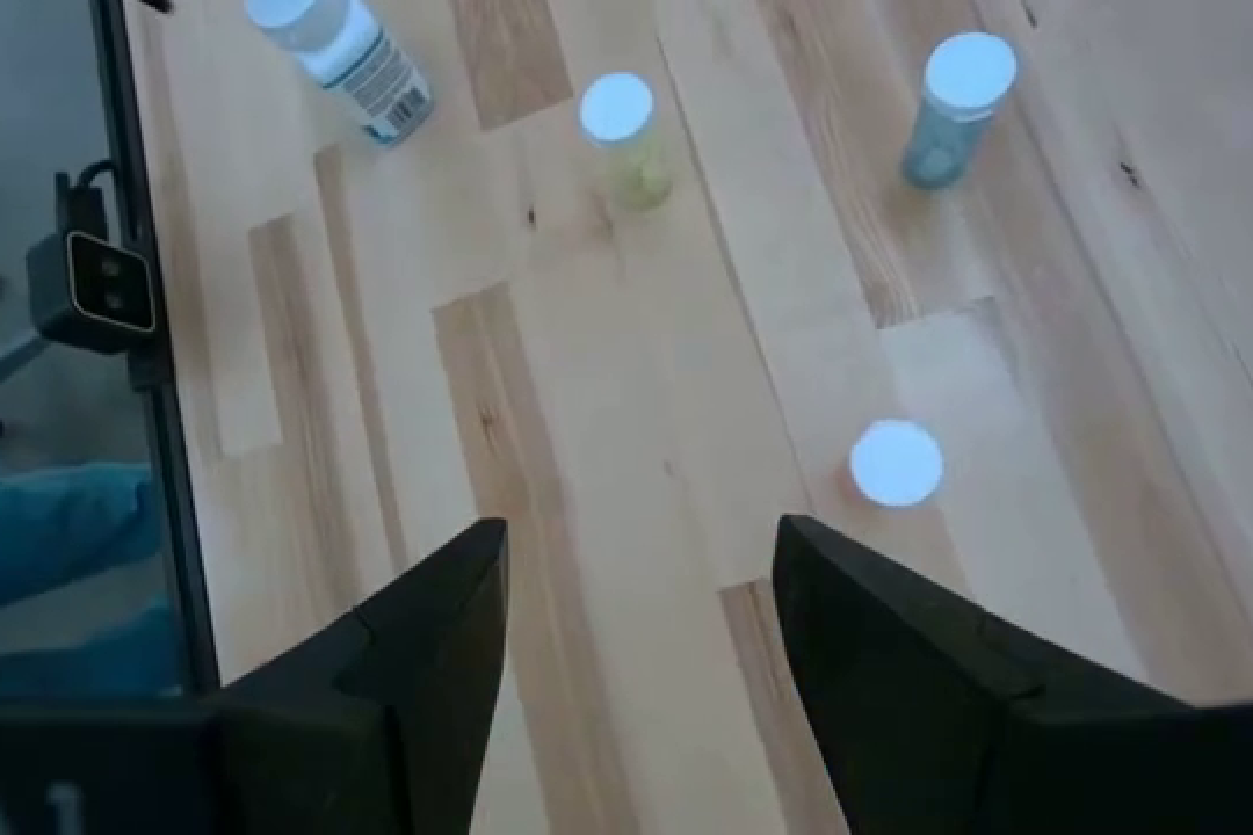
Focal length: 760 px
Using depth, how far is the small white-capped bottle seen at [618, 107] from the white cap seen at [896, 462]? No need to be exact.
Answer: approximately 16 centimeters
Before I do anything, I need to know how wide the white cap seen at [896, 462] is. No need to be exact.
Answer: approximately 3 centimeters
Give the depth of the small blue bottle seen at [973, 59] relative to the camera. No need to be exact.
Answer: approximately 24 centimeters
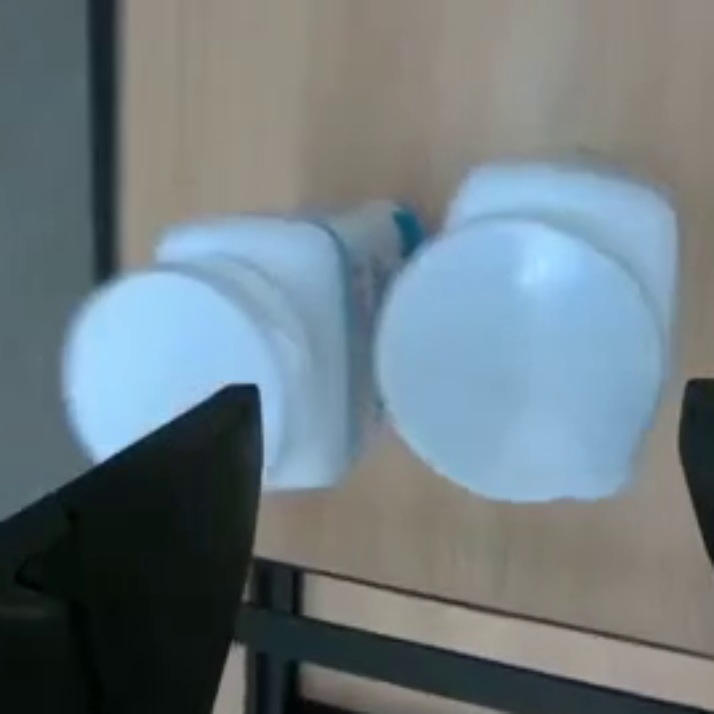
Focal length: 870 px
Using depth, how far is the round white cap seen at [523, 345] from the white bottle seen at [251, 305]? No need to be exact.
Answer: approximately 4 centimeters
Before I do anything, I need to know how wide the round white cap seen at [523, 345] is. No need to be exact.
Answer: approximately 4 centimeters
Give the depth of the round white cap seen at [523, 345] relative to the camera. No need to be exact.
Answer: approximately 12 centimeters
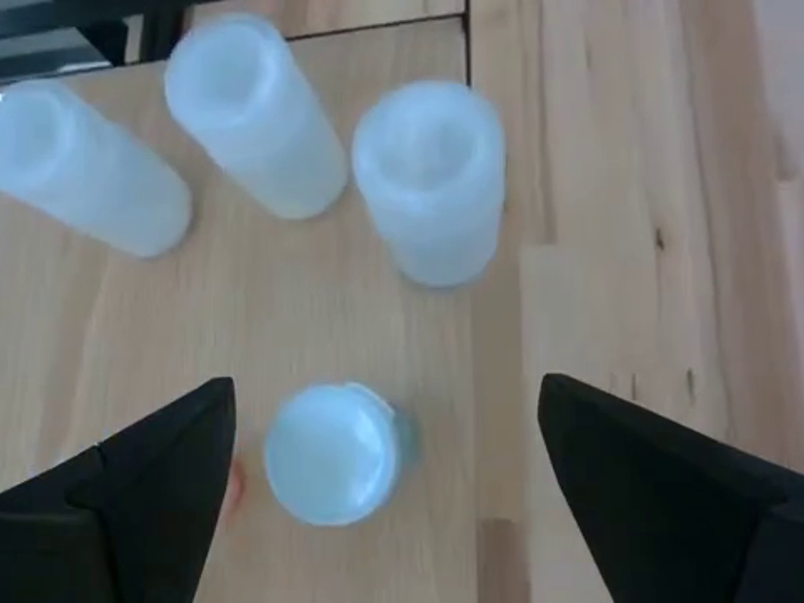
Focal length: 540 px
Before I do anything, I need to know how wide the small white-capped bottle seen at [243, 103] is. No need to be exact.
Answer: approximately 3 centimeters
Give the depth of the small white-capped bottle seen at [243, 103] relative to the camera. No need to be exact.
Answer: approximately 13 centimeters
